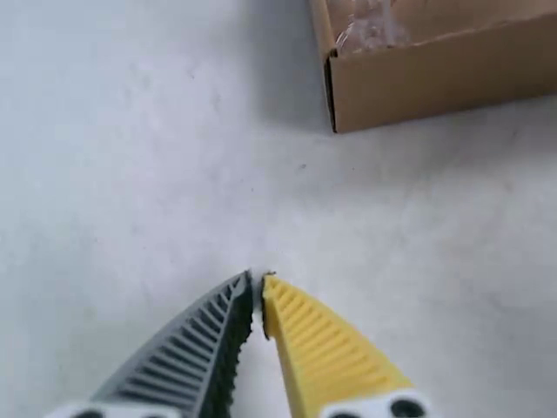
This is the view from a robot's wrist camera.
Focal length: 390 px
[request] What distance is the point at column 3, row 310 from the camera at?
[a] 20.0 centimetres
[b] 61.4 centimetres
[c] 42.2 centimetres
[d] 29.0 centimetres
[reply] [a] 20.0 centimetres
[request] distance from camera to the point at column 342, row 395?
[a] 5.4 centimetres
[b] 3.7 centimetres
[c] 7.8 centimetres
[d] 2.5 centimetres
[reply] [c] 7.8 centimetres
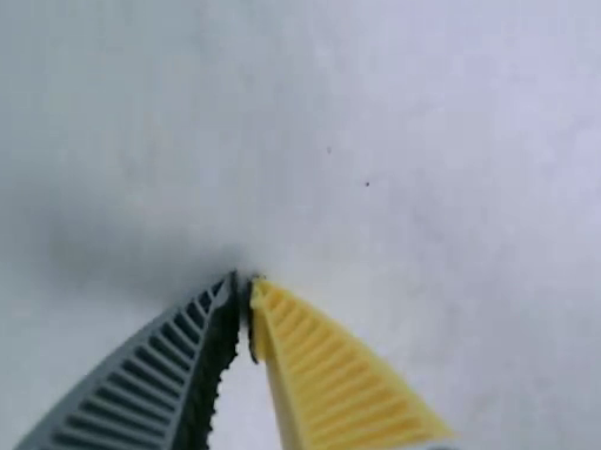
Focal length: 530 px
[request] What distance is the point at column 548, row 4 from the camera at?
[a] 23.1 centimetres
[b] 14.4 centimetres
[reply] [b] 14.4 centimetres
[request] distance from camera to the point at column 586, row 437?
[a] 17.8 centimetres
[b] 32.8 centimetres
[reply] [a] 17.8 centimetres
